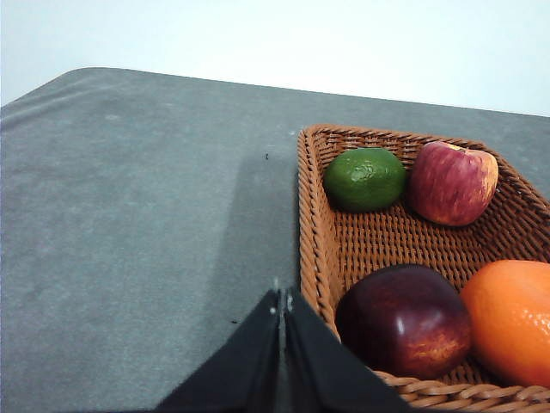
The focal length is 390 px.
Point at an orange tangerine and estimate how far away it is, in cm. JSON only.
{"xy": [511, 318], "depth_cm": 20.4}
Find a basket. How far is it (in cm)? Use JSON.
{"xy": [311, 241], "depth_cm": 23.6}
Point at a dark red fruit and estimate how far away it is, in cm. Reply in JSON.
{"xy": [402, 320], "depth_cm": 19.1}
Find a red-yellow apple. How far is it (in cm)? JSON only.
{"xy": [452, 182], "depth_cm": 32.3}
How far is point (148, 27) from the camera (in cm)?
66.1
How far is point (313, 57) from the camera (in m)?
0.682
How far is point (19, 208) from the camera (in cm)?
33.6
